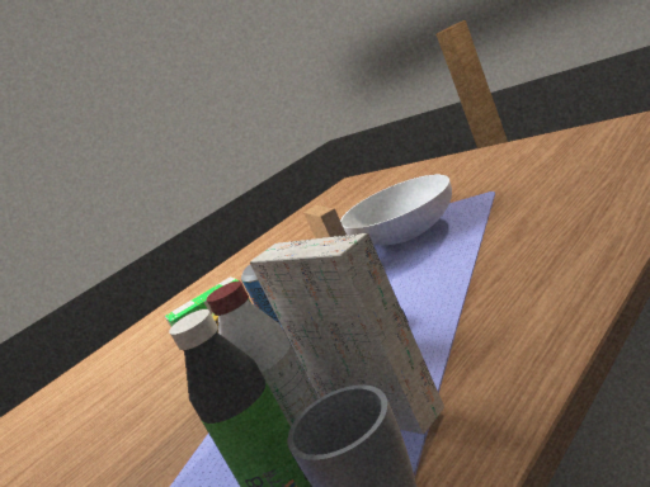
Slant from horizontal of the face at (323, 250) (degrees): 2°
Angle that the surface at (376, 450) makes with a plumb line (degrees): 2°
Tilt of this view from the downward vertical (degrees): 74°
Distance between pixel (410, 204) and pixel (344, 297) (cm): 53.6 cm
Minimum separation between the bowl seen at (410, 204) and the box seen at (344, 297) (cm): 29.6 cm
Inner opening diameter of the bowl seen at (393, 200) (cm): 16.7 cm
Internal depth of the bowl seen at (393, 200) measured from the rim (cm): 5.1 cm
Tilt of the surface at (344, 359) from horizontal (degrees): 90°
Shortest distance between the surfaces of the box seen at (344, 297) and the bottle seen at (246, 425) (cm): 6.3 cm
